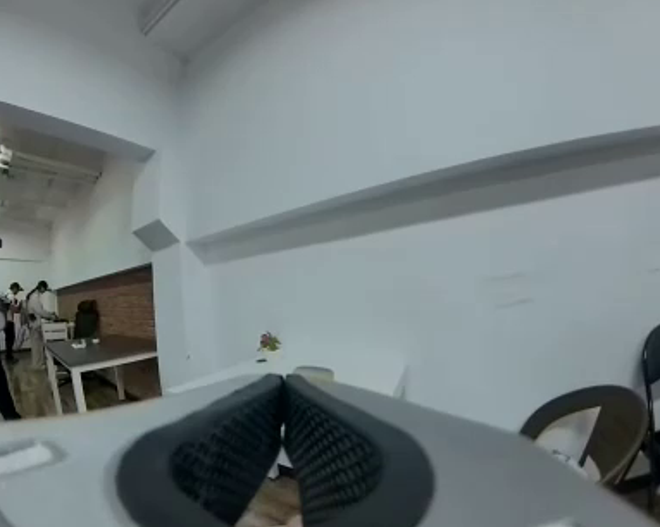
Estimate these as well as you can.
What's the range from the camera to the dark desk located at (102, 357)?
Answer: 142.5 cm
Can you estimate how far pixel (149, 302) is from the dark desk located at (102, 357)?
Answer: 70.3 cm
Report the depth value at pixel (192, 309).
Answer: 151.2 cm
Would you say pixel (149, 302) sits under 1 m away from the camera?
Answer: Nope
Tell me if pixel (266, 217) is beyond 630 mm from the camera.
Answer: Yep
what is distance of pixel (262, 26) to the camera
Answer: 130.3 cm
